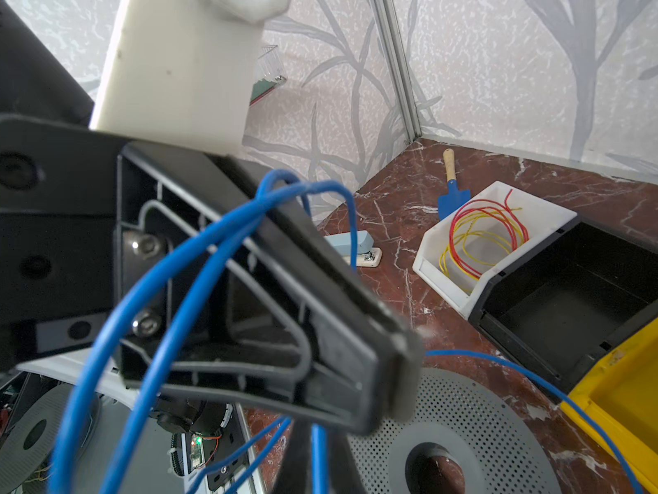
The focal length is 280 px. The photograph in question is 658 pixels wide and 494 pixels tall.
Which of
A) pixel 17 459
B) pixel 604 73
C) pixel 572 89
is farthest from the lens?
pixel 17 459

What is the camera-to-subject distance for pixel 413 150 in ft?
2.52

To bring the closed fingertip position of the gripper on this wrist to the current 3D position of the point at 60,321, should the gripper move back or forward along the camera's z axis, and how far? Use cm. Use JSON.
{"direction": "back", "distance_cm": 1.8}

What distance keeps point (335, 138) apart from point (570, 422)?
0.67 m

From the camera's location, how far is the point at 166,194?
6.4 centimetres

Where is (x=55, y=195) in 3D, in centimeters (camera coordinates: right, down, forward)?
(-6.6, -1.2, 6.3)

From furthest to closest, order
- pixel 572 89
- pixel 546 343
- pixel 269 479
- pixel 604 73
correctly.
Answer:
pixel 572 89, pixel 604 73, pixel 269 479, pixel 546 343

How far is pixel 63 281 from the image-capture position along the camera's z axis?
0.07m

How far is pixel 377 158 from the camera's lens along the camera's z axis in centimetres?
83.3

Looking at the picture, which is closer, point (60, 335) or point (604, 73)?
point (60, 335)

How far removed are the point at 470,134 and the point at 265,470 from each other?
0.78 meters

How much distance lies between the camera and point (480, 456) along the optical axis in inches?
10.74

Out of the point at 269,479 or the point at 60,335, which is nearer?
the point at 60,335

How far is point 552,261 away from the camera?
387 mm

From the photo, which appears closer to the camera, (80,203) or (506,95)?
(80,203)

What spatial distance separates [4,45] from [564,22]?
0.64m

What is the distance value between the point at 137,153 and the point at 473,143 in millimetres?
767

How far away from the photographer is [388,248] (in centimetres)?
58.3

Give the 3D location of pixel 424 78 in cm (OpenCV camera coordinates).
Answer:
(23.4, -39.2, 71.0)

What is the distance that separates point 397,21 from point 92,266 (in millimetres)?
803

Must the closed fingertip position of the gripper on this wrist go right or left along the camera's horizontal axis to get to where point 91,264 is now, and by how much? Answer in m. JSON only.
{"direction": "left", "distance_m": 0.062}

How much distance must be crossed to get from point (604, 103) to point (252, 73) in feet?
2.00

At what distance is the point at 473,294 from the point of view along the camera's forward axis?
0.39 meters

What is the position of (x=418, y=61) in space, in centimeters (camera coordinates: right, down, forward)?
(21.4, -41.9, 68.8)

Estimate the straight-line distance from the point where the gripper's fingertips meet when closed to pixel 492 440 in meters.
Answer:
0.28

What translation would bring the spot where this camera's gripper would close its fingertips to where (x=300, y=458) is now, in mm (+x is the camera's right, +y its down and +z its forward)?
(0, -4, -28)

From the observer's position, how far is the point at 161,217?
0.224 ft
